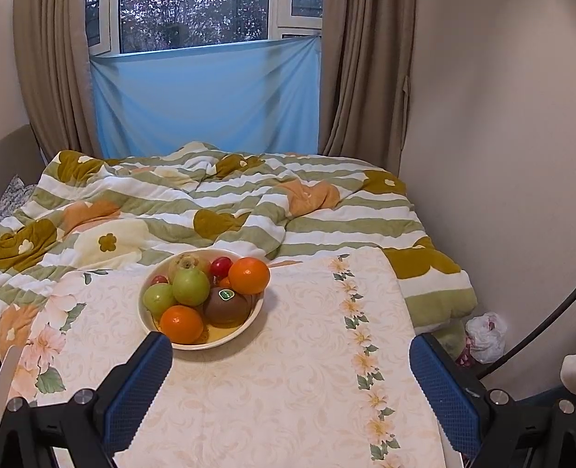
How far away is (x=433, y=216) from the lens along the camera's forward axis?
110.5 centimetres

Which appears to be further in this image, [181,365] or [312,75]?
[312,75]

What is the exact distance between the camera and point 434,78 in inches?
38.21

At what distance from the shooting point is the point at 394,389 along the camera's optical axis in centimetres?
31.5

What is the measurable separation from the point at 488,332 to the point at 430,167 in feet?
2.41

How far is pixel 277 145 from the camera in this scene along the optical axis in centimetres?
161.0

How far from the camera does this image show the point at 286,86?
1.42 m

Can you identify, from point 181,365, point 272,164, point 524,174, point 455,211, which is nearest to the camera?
point 181,365

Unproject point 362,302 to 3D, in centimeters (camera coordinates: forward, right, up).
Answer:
(44.0, 12.1, -11.0)

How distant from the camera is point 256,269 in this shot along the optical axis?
0.39 m

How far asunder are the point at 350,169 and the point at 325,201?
0.32 m

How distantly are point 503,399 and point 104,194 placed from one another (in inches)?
44.92

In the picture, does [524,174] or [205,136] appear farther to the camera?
[205,136]

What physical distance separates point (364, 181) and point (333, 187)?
18.0 centimetres

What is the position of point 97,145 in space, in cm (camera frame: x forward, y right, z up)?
(132.5, -109.7, 53.3)

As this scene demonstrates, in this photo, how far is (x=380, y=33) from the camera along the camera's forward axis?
1.09 metres

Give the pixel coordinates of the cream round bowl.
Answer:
(201, 304)

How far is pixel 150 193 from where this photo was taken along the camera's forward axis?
3.242ft
